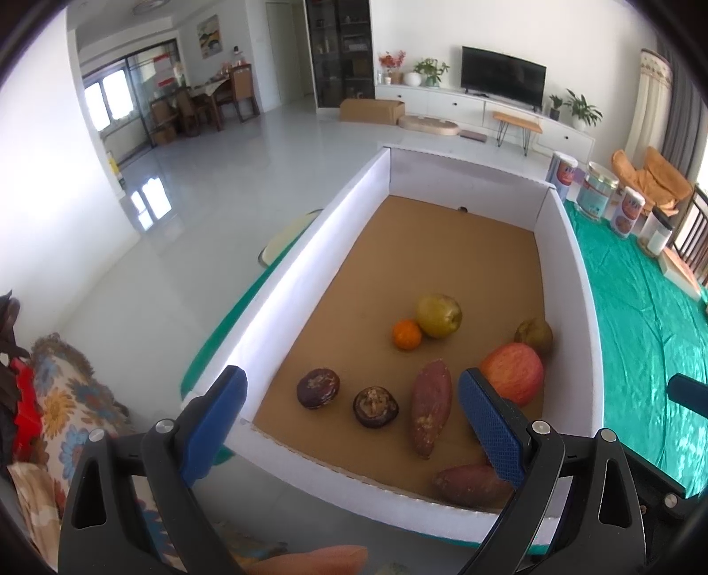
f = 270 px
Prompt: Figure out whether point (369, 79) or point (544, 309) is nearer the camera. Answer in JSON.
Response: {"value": "point (544, 309)"}

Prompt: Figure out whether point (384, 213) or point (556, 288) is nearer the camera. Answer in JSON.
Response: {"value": "point (556, 288)"}

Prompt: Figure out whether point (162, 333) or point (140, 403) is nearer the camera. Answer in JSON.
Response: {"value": "point (140, 403)"}

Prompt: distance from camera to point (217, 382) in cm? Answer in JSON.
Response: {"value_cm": 8.9}

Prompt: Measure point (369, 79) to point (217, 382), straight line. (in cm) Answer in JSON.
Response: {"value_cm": 326.5}

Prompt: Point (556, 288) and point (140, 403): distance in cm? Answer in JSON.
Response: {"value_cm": 134.2}

